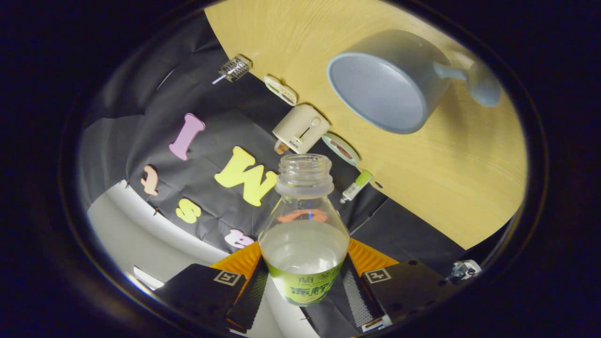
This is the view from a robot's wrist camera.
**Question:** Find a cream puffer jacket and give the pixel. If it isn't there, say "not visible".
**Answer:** not visible

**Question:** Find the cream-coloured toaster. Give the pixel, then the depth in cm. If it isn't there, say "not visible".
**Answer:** 300,127, 47 centimeters

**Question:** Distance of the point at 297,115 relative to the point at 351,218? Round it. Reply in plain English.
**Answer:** Somewhere around 93 centimeters.

